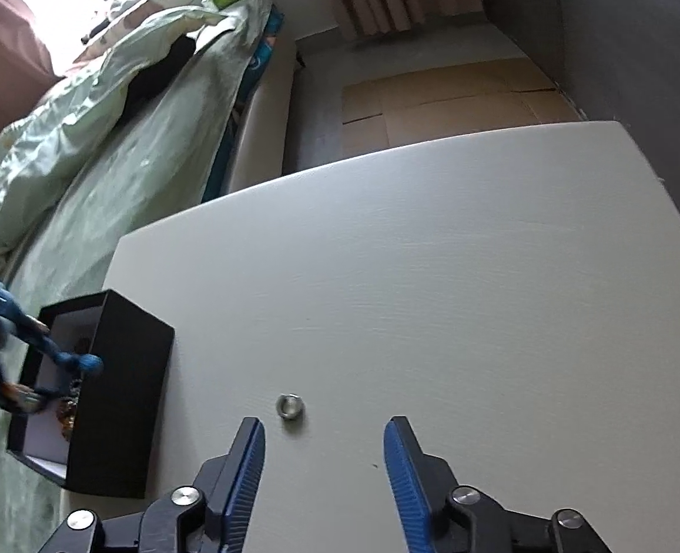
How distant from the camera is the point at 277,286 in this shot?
0.209 m

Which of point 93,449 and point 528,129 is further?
point 528,129

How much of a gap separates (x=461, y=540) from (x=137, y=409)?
0.628 feet

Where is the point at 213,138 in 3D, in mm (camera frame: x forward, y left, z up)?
(558, 208, 240)

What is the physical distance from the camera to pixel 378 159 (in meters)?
0.235

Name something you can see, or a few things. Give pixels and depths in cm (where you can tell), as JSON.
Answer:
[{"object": "hanging bracelet", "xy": [67, 415]}, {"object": "white table", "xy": [434, 284], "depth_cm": 17.5}, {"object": "small silver ring", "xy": [290, 406]}, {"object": "box", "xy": [111, 396], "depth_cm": 16.3}]

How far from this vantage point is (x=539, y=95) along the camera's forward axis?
0.858 metres

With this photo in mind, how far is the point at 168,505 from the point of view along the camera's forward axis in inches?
2.52

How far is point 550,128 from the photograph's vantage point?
199mm

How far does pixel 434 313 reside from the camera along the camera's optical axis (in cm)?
16.7

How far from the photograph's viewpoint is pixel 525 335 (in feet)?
0.479

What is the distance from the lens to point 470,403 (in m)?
0.141

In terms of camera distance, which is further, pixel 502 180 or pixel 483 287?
pixel 502 180

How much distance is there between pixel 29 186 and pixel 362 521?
0.750m

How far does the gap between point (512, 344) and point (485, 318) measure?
0.058 ft

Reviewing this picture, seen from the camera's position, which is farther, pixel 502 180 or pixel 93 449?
pixel 502 180

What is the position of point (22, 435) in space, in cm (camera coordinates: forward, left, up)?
(16.5, 22.8, -10.2)

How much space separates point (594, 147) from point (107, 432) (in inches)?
13.21
